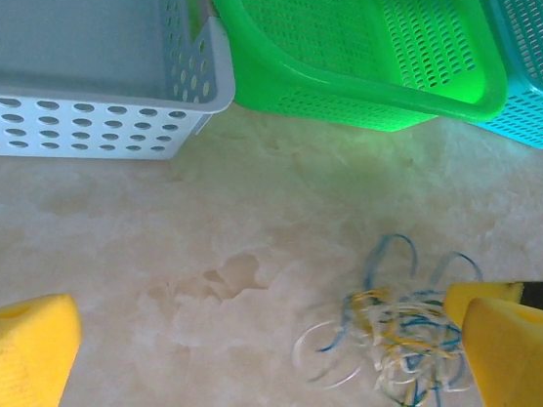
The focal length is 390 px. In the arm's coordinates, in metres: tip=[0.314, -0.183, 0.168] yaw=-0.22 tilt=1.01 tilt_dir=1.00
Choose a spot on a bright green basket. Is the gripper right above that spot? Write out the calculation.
Bright green basket: at (355, 31)
Spot straight below the gripper: (139, 343)
Error right in the picture ≈ 0.174 m
Error up in the picture ≈ 0.311 m
Picture right, in the arm's axes = (cos(yaw), sin(yaw)) = (cos(-0.22), sin(-0.22)) = (0.976, -0.218)
Picture up, in the arm's axes = (-sin(yaw), cos(yaw)) = (0.218, 0.976)
Move = error right × picture right + error up × picture up = 0.174 × (0.976, -0.218) + 0.311 × (0.218, 0.976) = (0.238, 0.266) m
New position = tip + move = (0.314, -0.183) + (0.238, 0.266) = (0.552, 0.083) m
Distance to move = √(0.238² + 0.266²) = 0.357 m
Lined up (within 0.02 m)? 0.357 ≥ 0.02, so no
